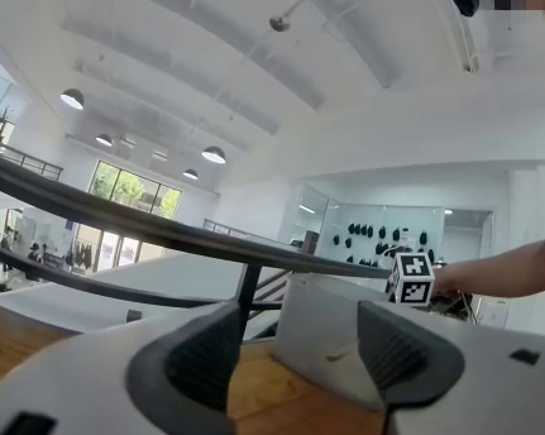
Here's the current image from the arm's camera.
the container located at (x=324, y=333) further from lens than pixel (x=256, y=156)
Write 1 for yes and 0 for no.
0
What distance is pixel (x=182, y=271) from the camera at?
1.799 meters
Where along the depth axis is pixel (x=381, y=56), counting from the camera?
1.774 meters
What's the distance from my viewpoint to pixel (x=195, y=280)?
1.819 meters
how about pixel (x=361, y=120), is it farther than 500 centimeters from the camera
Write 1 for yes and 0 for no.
0
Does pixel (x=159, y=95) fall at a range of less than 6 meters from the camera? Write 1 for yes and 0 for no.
1
